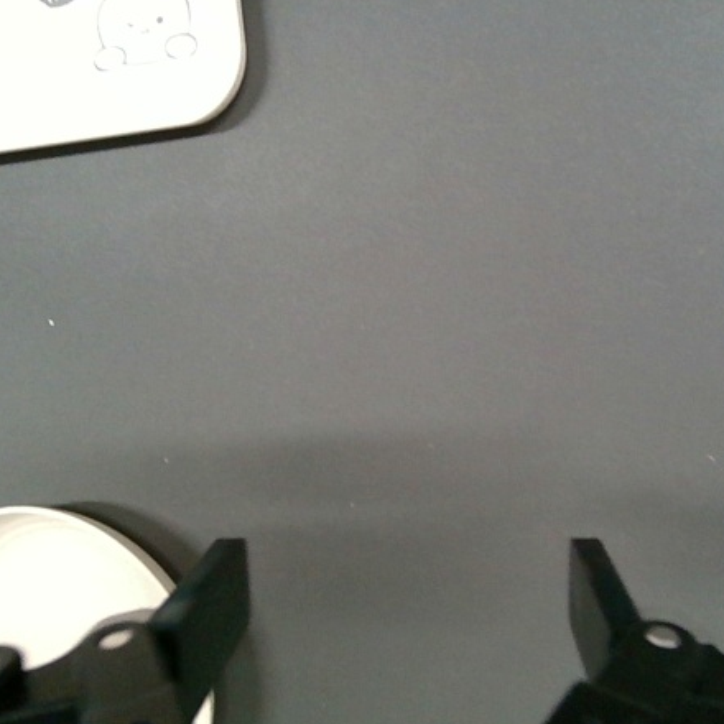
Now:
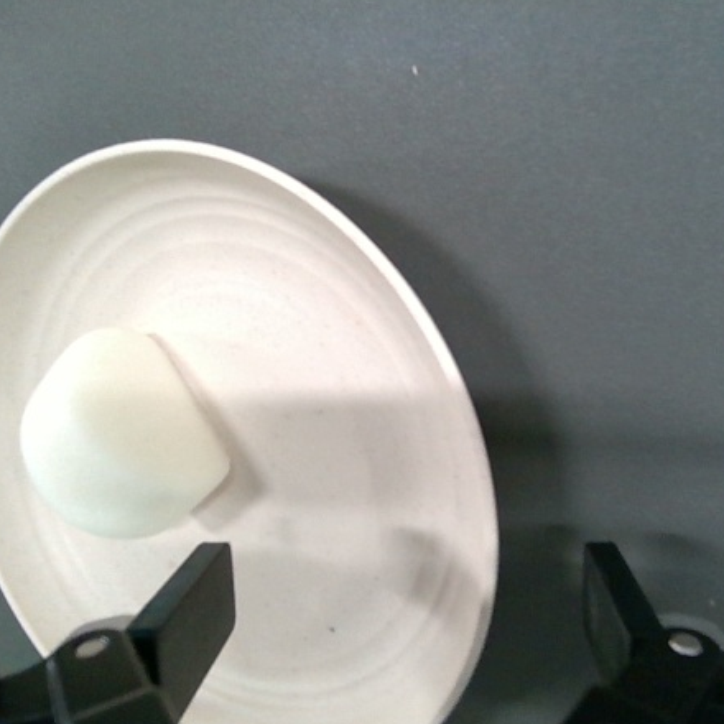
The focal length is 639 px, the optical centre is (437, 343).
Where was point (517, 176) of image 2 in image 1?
[214, 510]
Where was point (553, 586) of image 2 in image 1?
[253, 703]
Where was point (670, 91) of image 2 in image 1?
[274, 478]
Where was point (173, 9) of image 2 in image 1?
[33, 412]
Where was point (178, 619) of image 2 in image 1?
on the gripper
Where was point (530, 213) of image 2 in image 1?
[222, 526]
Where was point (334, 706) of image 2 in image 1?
out of view
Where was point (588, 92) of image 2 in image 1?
[240, 476]
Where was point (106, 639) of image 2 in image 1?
on the gripper
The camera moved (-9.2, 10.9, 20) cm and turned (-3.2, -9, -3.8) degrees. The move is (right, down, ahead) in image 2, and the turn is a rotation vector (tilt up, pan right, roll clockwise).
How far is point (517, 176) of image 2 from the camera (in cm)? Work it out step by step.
Same point in image 1: (214, 510)
Lens distortion: small
Without the rotation = (214, 510) rotated by (3.2, 9, 3.8) degrees = (315, 455)
Shift in y = 455 - 176 = 279 px
Pixels from centre = 455 - 343 = 112 px
Depth = (focal length · move down - pixels from centre · move ahead) / shift = (639 · 10.9 - 112 · 20) / 279 = (6965.1 - 2240) / 279 = 4725.1 / 279 = 16.9 cm
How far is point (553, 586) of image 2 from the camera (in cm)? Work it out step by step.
Same point in image 1: (253, 703)
Lens distortion: small
Without the rotation = (253, 703) rotated by (3.2, 9, 3.8) degrees = (341, 637)
Shift in x = 341 - 553 = -212 px
Pixels from centre = 341 - 437 = -96 px
Depth = (focal length · move right - pixels from centre · move ahead) / shift = (639 · (-9.2) - (-96) · 20) / (-212) = (-5878.8 - (-1920)) / (-212) = -3958.8 / (-212) = 18.7 cm
